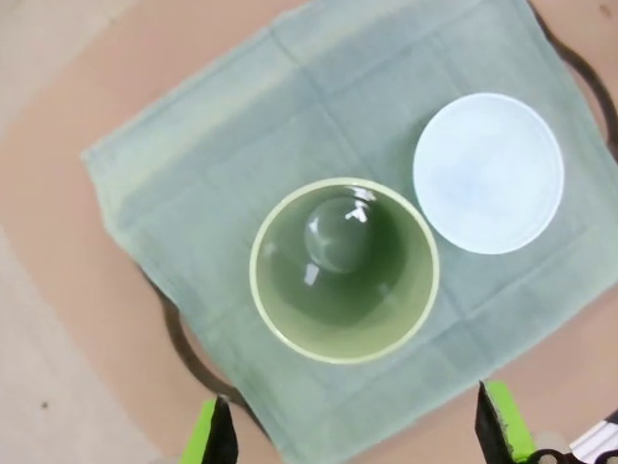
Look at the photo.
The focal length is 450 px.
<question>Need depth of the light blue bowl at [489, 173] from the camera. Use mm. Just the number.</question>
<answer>299</answer>
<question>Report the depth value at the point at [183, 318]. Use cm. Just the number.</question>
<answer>36.0</answer>
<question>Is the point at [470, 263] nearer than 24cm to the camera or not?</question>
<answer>no</answer>
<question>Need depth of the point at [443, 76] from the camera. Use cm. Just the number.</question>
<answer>33.8</answer>
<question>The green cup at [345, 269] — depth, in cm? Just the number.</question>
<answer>33.2</answer>
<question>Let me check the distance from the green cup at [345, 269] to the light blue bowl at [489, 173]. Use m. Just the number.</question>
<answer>0.126</answer>
